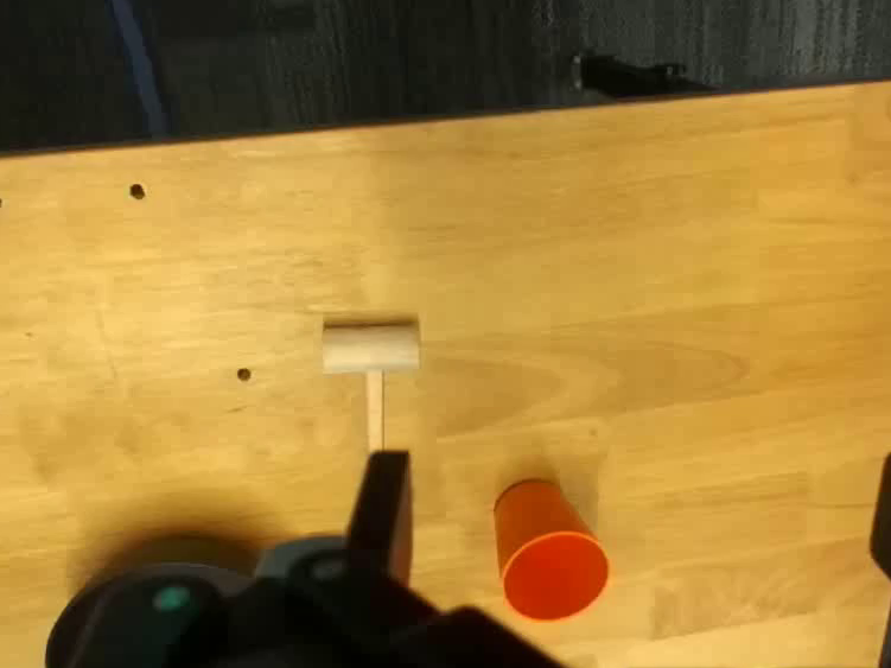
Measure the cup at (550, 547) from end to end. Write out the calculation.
True size ≈ 10.1 cm
Edge pixels: (539, 478), (563, 619)
Size in the image = √((563 − 539)² + (619 − 478)²) = 143 px
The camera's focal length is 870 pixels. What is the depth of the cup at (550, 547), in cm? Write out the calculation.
Depth = focal length × true size / size in the image = 870 × 10.1 / 143 = 61.4 cm
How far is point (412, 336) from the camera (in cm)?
56.2
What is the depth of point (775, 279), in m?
0.609
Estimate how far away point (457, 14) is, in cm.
126.0
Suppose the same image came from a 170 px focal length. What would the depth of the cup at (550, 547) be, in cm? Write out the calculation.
Depth = focal length × true size / size in the image = 170 × 10.1 / 143 = 12.0 cm
